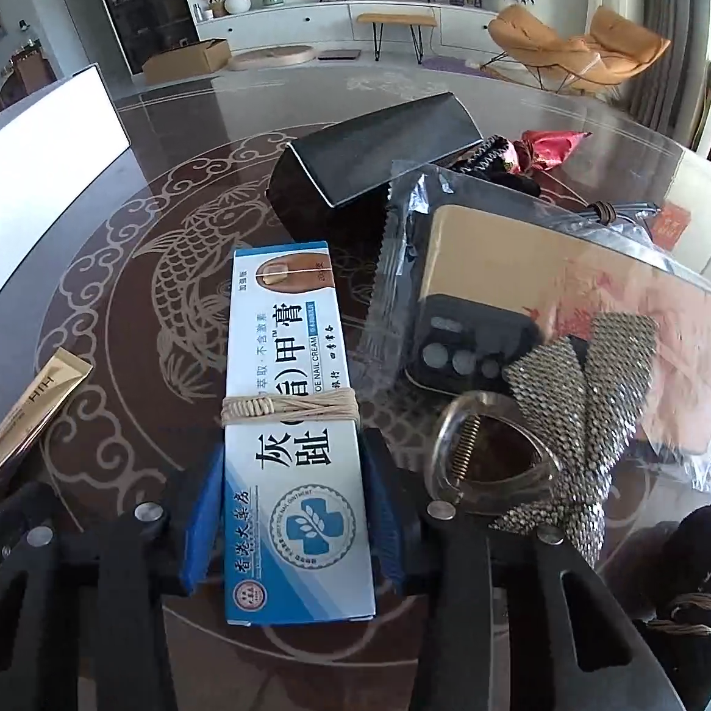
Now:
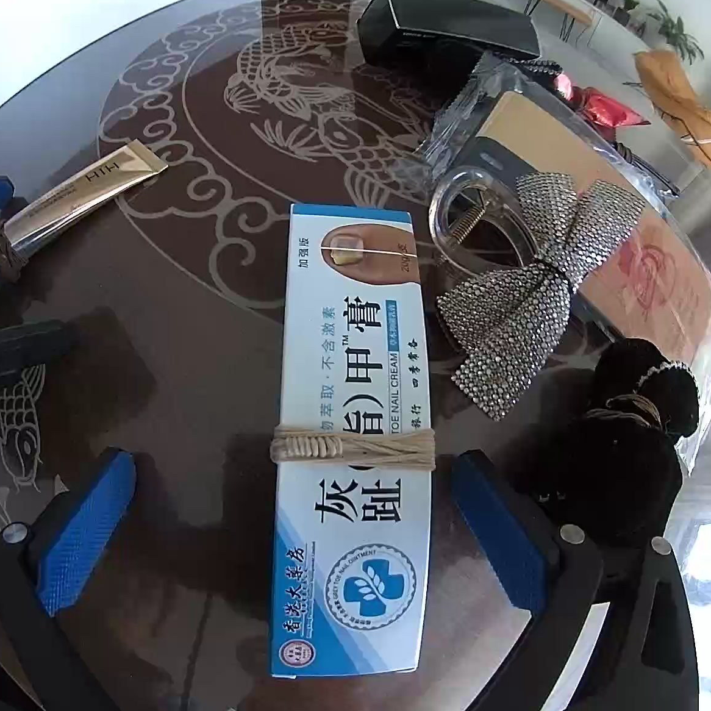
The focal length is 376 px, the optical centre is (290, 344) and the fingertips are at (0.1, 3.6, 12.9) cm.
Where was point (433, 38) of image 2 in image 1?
[371, 193]
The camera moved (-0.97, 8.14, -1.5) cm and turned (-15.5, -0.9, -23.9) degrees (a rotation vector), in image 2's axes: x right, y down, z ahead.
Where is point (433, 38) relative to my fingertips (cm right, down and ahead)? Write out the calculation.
Same point in image 1: (371, 193)
Lens distortion: too large to triangulate
Estimated depth ≈ 13.3 cm
Right of the camera ≈ 7.3 cm
Down from the camera ≈ -15.6 cm
Offset = (right, down, depth) - fingertips = (7.3, -15.6, 13.3) - (0.1, 3.6, 12.9) = (7.2, -19.2, 0.4) cm
Between the fingers? no
